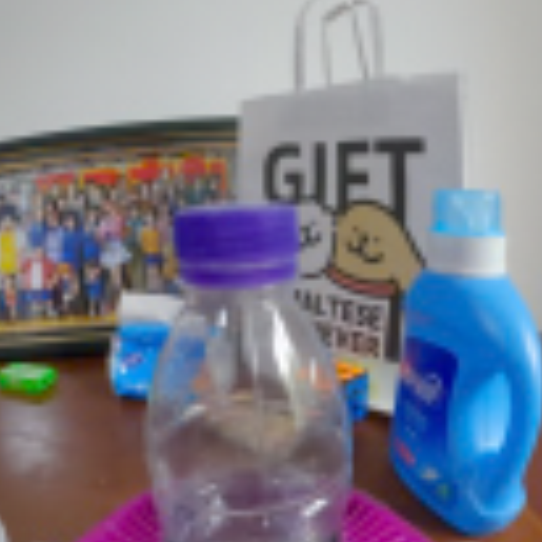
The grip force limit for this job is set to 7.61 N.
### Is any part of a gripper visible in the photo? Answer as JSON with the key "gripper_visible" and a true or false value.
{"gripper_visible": false}

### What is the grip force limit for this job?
7.61 N

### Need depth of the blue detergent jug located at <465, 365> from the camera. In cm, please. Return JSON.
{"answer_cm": 27.4}

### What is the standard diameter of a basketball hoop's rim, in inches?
18 inches

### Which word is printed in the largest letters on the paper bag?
GIFT

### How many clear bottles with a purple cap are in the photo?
One

